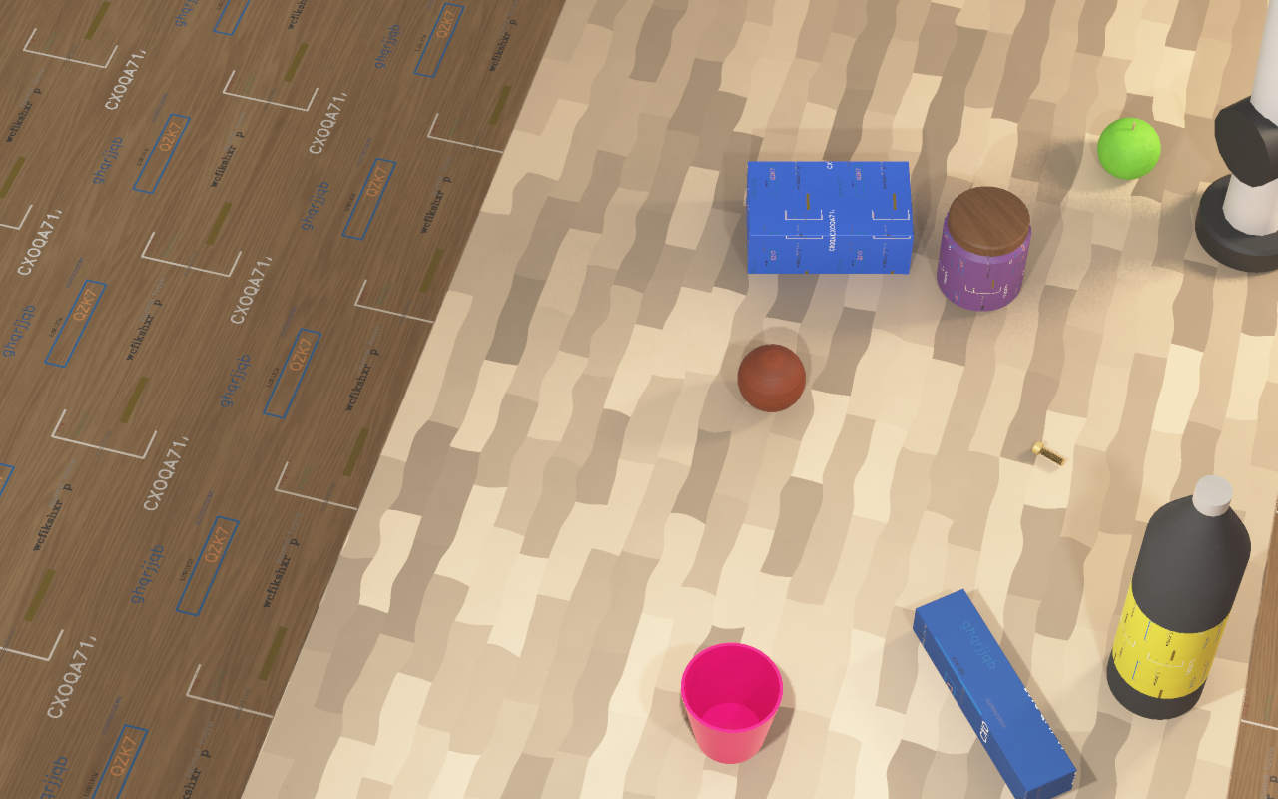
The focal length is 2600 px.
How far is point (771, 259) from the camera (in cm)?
262.0
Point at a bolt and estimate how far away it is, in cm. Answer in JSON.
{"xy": [1047, 453], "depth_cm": 250.1}
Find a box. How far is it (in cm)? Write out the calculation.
Pixel: (993, 698)
Edge pixels: (965, 715), (1021, 682)
Span in pixels = √((1021 - 965)² + (715 - 682)²) = 65 px
Physical span ≈ 5.8 cm
Distance = focal length · physical span / span in pixels = 2600 · 5.8 / 65 = 232.0 cm
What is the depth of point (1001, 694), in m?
2.318
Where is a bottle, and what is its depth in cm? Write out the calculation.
Pixel: (1178, 602)
Edge pixels: (1131, 580), (1229, 613)
Span in pixels = √((1229 - 1131)² + (613 - 580)²) = 103 px
Physical span ≈ 8.6 cm
Distance = focal length · physical span / span in pixels = 2600 · 8.6 / 103 = 217.1 cm
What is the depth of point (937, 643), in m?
2.349
